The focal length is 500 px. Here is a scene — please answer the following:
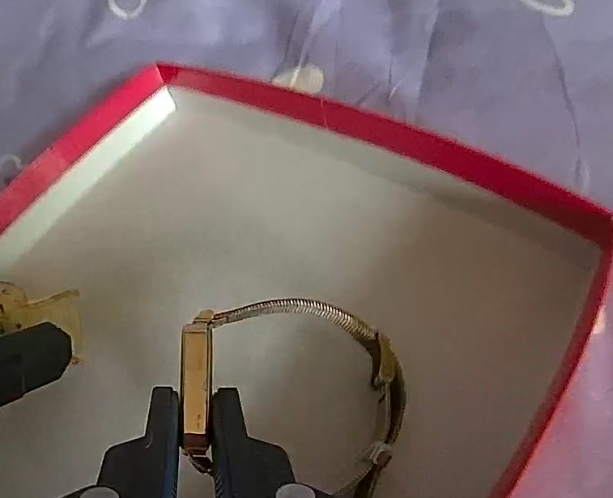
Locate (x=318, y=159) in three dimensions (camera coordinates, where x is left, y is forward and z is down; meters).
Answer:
(-0.005, 0.196, -0.035)

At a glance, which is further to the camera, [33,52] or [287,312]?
[33,52]

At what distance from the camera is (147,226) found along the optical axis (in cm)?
19.3

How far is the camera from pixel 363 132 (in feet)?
0.593

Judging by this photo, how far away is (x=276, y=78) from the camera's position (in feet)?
0.763

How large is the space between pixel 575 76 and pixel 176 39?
20.6cm

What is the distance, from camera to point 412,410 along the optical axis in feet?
0.438

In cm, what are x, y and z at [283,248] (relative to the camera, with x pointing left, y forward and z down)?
(0.8, 17.5, 0.0)

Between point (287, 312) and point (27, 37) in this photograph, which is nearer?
point (287, 312)

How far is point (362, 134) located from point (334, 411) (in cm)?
10.0

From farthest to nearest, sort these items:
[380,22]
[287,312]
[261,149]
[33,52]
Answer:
[33,52], [380,22], [261,149], [287,312]

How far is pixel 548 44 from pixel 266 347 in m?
0.178

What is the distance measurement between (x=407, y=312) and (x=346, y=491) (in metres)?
0.058

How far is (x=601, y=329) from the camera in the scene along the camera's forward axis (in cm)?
13.8

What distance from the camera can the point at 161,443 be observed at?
0.294ft

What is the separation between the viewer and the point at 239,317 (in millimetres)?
152

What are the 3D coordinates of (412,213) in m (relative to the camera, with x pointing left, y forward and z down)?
(-0.038, 0.174, -0.013)

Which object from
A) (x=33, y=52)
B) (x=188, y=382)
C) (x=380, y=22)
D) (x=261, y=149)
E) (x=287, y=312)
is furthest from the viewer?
(x=33, y=52)

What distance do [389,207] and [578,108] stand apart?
3.67 inches

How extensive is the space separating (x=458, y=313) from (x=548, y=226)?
0.042 meters

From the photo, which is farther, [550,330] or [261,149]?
[261,149]

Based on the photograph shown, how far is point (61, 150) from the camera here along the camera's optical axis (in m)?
0.199

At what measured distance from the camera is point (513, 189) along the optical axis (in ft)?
0.499
